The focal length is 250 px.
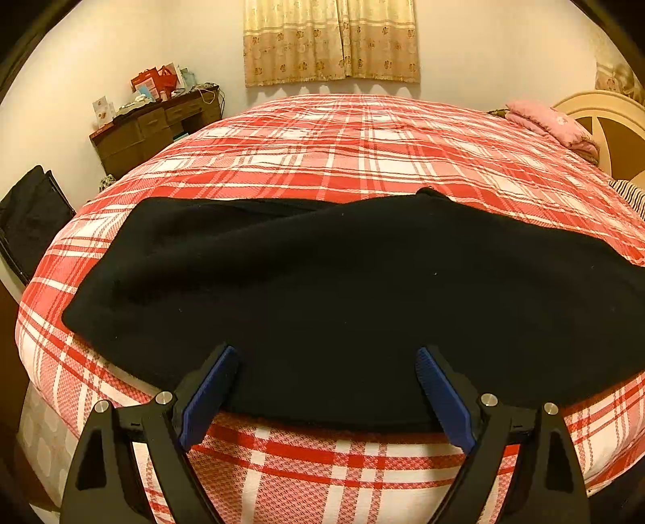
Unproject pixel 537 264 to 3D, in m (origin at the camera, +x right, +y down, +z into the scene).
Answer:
(0.163, -0.011, 0.137)

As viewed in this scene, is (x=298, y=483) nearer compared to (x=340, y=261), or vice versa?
(x=298, y=483)

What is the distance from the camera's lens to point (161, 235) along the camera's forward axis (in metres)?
0.15

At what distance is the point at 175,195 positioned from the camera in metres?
0.23

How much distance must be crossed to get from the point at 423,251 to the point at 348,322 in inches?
2.68

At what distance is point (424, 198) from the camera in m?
0.17

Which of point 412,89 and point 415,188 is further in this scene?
point 412,89

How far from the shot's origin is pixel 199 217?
15.9 cm

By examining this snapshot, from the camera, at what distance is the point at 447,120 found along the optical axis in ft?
1.93

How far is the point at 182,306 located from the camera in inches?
4.85

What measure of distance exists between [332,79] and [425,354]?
2.34 m

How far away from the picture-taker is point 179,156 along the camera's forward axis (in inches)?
12.75

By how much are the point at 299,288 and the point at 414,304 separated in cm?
6.4

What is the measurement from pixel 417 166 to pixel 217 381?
309 mm

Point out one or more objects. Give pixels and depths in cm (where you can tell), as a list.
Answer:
- brown dresser (157, 129): 123.8 cm
- cream headboard (605, 120)
- folded pink blanket (552, 125)
- red plaid bed (343, 153): 31.2 cm
- black bag (32, 217)

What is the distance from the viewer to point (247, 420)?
0.342ft

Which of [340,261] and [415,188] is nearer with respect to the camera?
[340,261]

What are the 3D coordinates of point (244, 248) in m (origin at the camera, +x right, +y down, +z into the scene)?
(-0.047, -0.017, 0.137)
